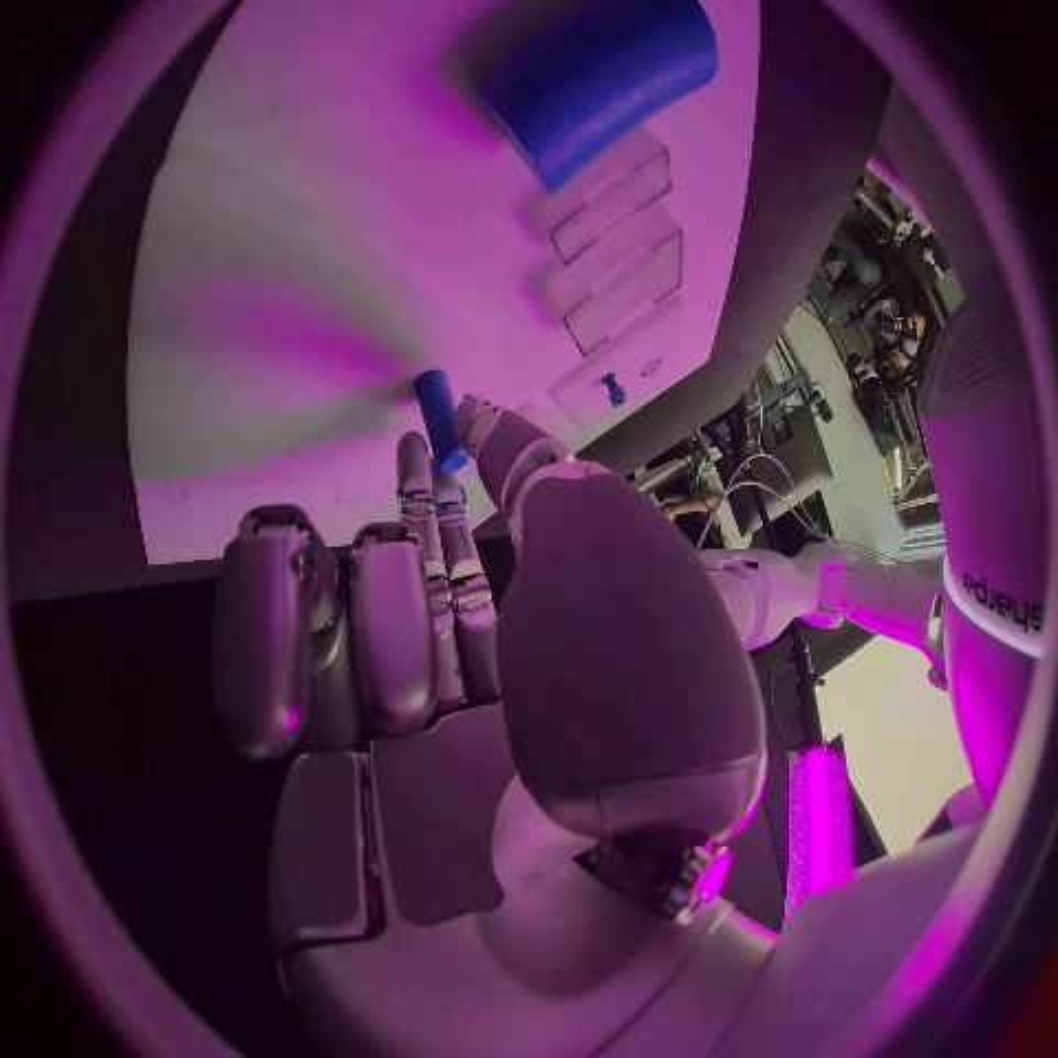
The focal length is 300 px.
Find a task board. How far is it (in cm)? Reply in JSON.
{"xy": [287, 265], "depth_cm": 6.4}
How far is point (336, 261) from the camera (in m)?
0.07
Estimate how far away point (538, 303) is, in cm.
13.5
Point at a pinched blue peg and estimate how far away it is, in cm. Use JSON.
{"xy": [439, 422], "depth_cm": 12.6}
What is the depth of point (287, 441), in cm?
12.5
